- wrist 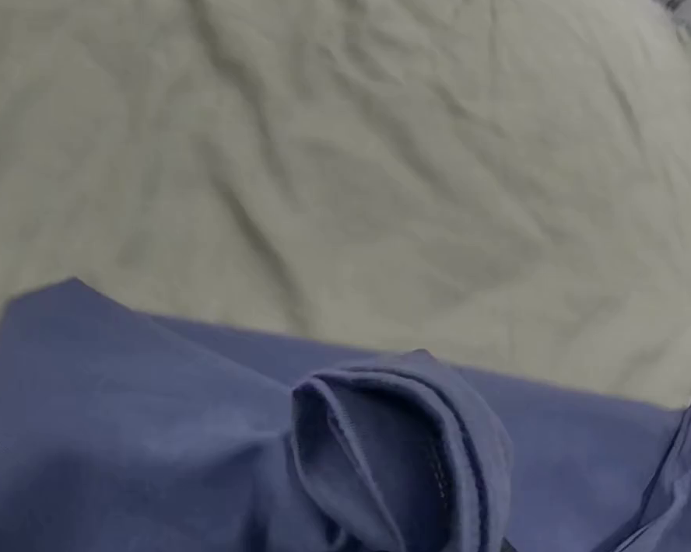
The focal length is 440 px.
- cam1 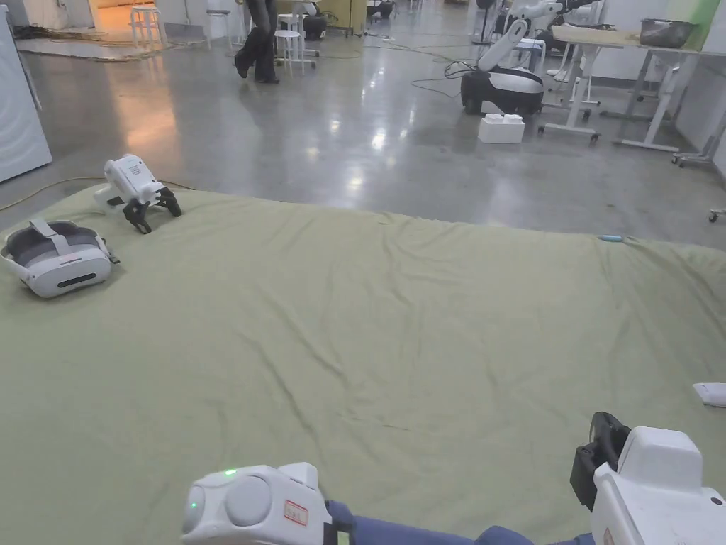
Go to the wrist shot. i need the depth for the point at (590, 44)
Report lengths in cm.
Approximately 36.6 centimeters

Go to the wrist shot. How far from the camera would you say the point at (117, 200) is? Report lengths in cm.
Approximately 15.4 centimeters

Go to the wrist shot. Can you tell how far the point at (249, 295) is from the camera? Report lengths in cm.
Approximately 15.5 centimeters

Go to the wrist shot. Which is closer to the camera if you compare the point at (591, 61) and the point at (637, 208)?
The point at (637, 208)

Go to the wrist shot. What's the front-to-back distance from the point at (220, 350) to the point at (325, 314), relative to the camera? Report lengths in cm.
Approximately 2.2 centimeters

